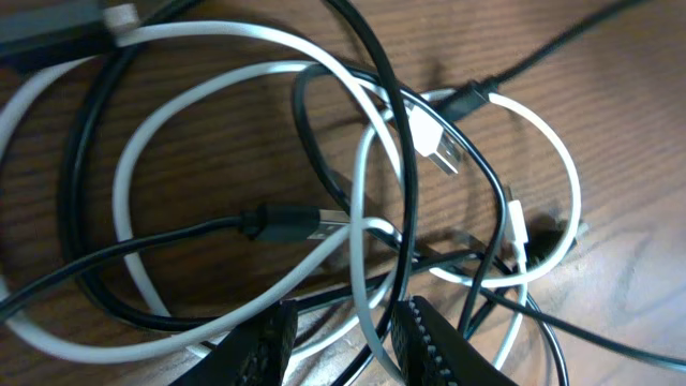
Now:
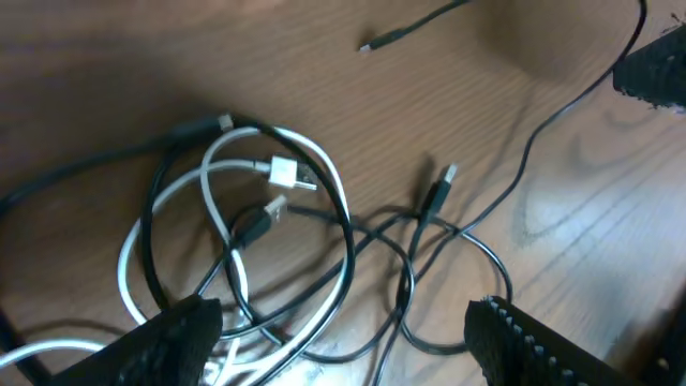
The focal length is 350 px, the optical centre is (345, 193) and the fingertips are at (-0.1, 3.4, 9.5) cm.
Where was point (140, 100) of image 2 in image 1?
out of view
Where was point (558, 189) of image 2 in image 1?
[669, 262]
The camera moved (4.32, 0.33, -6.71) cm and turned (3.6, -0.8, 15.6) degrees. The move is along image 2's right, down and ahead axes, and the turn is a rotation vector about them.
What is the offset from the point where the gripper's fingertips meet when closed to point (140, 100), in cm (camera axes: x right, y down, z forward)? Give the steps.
In image 1: out of view, so can't triangulate
Depth by eye ≈ 16.3 cm
Right of the camera ≈ -9.7 cm
Down from the camera ≈ -4.4 cm
From the fingertips = (right, down, depth) − fingertips = (-9.7, -4.4, 16.3) − (-0.1, 3.4, 9.5) = (-9.6, -7.8, 6.8) cm
If I closed now, would that point be between the fingertips? no
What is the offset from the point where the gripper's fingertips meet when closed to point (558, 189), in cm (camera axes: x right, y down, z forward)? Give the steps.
In image 1: (669, 262)
Lens distortion: small
With the camera's turn undone = (669, 262) rotated by (-3.6, 0.8, -15.6) degrees = (690, 193)
Parallax in x = 690 − 558 = 132 px
Pixels from centre = 690 − 345 = 345 px
Depth = (focal length × move right − pixels from centre × move ahead) ÷ parallax = (350 × 4.32 − 345 × (-6.71)) ÷ 132 = (1512 − (-2314.95)) ÷ 132 = 3826.95 ÷ 132 = 29.0 cm
Right of the camera ≈ 17.9 cm
Down from the camera ≈ -0.4 cm
From the fingertips = (right, down, depth) − fingertips = (17.9, -0.4, 29.0) − (-0.1, 3.4, 9.5) = (18.0, -3.8, 19.5) cm
If I closed now, would that point be between the fingertips? no
